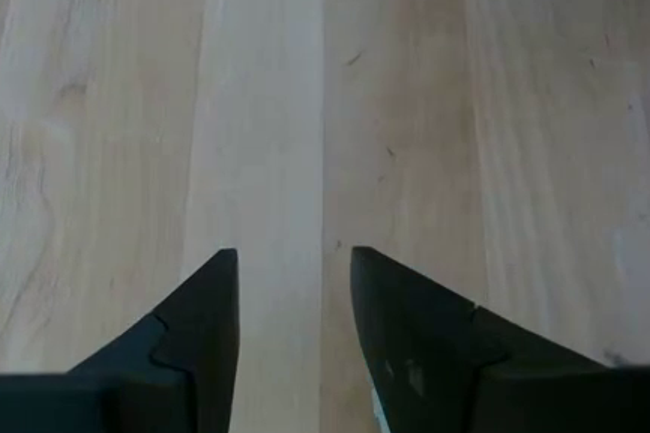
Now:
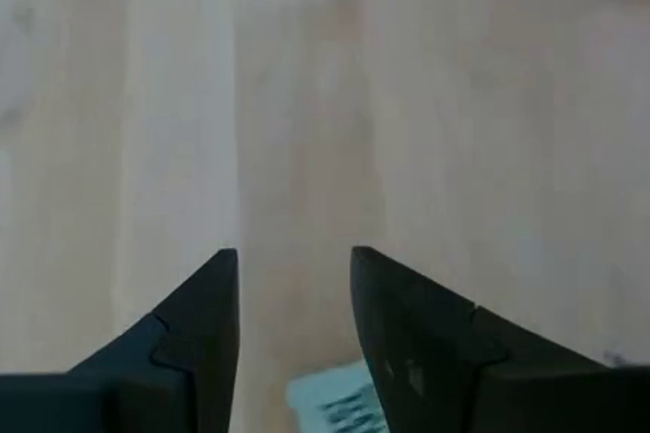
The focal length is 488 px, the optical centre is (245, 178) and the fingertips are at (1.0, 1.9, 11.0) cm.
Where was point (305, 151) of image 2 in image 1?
[397, 142]
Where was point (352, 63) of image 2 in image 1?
[453, 52]
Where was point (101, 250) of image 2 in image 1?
[168, 235]
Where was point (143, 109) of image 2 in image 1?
[219, 91]
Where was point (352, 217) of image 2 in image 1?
[442, 214]
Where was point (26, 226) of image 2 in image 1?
[87, 206]
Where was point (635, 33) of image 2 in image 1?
out of view
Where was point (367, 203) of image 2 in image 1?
[461, 200]
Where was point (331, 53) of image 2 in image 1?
[431, 40]
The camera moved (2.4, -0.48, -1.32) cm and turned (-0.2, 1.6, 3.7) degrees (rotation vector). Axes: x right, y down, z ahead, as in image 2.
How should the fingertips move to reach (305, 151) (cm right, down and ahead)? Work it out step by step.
Match in image 1: (397, 142)
Lens distortion: small
Without the rotation = (397, 142) rotated by (0.2, -1.6, -3.7) degrees = (380, 131)
Shift in x = 380 − 305 = 75 px
Pixels from centre = 380 − 245 = 135 px
Depth = (focal length × move right − pixels from centre × move ahead) ÷ shift = (488 × 2.4 − 135 × (-1.32)) ÷ 75 = (1171.2 − (-178.2)) ÷ 75 = 1349.4 ÷ 75 = 18.0 cm
Right of the camera = (x − centre x) × depth ÷ focal length = (305 − 245) × 18.0 ÷ 488 = 2.2 cm
Down from the camera = (y − centre y) × depth ÷ focal length = (151 − 178) × 18.0 ÷ 488 = -1.0 cm
Offset = (right, down, depth) − fingertips = (2.2, -1.0, 18.0) − (1.0, 1.9, 11.0) = (1.2, -2.9, 7.0) cm
Is that point where the fingertips would close? no
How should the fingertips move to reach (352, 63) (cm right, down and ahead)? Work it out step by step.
Match in image 1: (453, 52)
Lens distortion: small
Without the rotation = (453, 52) rotated by (0.2, -1.6, -3.7) degrees = (429, 39)
Shift in x = 429 − 352 = 77 px
Pixels from centre = 429 − 245 = 184 px
Depth = (focal length × move right − pixels from centre × move ahead) ÷ shift = (488 × 2.4 − 184 × (-1.32)) ÷ 77 = (1171.2 − (-242.88)) ÷ 77 = 1414.08 ÷ 77 = 18.4 cm
Right of the camera = (x − centre x) × depth ÷ focal length = (352 − 245) × 18.4 ÷ 488 = 4.0 cm
Down from the camera = (y − centre y) × depth ÷ focal length = (63 − 178) × 18.4 ÷ 488 = -4.3 cm
Offset = (right, down, depth) − fingertips = (4.0, -4.3, 18.4) − (1.0, 1.9, 11.0) = (3.0, -6.2, 7.4) cm
Is that point where the fingertips would close? no
